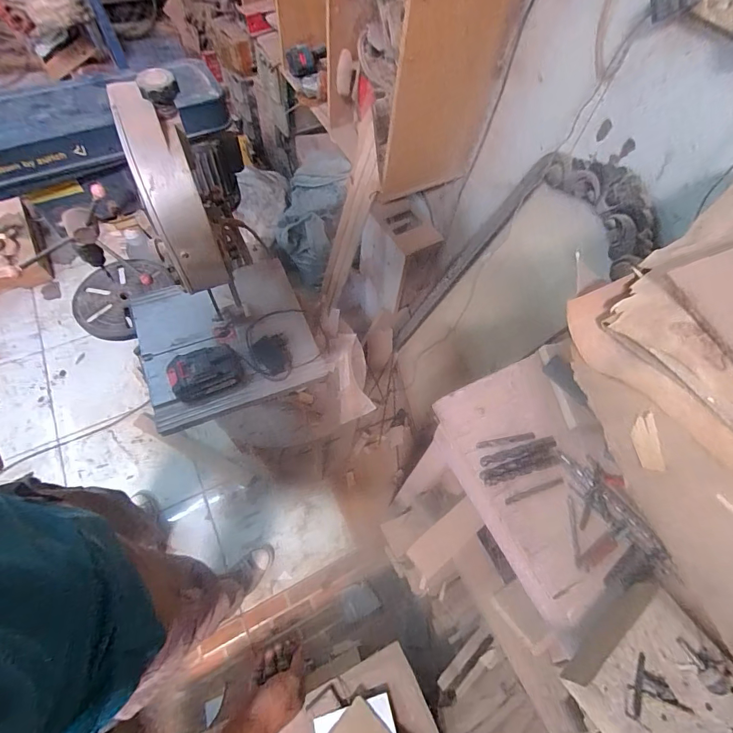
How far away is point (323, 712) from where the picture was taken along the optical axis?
79.2cm

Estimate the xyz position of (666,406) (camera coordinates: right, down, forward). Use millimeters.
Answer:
(242, 32, 316)

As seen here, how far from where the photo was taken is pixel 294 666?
548mm

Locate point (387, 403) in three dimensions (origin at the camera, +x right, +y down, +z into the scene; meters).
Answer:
(0.083, 0.144, 1.525)

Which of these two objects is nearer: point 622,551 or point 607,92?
point 622,551

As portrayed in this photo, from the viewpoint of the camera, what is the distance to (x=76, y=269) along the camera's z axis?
65.77 inches

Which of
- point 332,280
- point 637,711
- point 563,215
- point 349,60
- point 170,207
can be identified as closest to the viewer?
point 637,711

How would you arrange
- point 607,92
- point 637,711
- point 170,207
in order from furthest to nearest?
point 607,92 → point 170,207 → point 637,711

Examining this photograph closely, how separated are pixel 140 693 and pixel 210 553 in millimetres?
684

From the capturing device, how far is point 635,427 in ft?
1.01

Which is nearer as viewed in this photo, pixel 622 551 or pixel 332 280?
pixel 622 551

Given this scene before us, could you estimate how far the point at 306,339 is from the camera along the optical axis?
75.7 centimetres

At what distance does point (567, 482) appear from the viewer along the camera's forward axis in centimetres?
53.6

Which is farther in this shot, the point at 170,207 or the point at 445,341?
the point at 445,341

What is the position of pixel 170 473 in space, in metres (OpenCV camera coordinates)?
(-0.668, 0.365, 1.334)

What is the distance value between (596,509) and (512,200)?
813mm

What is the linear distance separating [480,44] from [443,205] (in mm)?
652

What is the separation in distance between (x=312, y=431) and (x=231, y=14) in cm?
175.9

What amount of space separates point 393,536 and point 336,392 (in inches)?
15.82

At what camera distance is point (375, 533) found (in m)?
1.31

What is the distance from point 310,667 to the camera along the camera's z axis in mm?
1110

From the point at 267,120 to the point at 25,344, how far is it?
139.4 centimetres

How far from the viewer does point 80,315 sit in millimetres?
1104
